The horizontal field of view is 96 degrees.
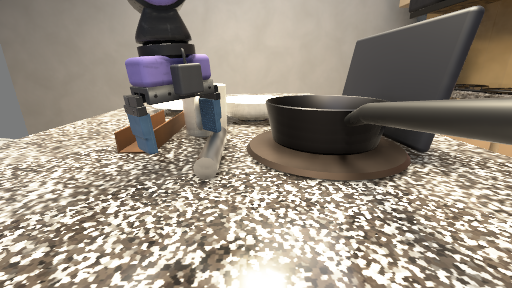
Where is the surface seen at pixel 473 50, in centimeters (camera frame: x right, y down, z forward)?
(181.9, -78.2, 193.0)

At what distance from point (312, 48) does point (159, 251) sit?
2.87m

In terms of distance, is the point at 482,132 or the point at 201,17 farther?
the point at 201,17

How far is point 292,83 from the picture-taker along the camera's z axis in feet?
9.12

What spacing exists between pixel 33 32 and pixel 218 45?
1.98 m

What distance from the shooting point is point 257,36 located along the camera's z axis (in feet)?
8.55

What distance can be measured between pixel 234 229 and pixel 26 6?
359.2 centimetres

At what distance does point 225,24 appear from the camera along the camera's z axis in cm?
255.4

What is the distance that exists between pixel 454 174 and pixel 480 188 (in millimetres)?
35

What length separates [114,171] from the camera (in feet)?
0.96

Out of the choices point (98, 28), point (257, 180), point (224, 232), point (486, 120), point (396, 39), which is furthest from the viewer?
point (98, 28)

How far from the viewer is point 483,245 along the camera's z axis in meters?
0.16

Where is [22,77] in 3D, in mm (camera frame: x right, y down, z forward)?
(-2642, -752, 2611)

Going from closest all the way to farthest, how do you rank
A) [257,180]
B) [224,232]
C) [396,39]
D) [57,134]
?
[224,232], [257,180], [396,39], [57,134]

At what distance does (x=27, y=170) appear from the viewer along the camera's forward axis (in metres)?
0.30

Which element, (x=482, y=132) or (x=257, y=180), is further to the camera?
(x=257, y=180)

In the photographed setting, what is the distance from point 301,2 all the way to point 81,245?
2932 millimetres

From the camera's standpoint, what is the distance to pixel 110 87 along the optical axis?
8.824 ft

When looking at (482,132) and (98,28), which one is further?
(98,28)

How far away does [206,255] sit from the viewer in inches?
6.16

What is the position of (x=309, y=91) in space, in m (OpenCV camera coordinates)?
(0.653, -0.641, 2.818)

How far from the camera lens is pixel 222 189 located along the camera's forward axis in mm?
244

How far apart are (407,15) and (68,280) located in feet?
11.31
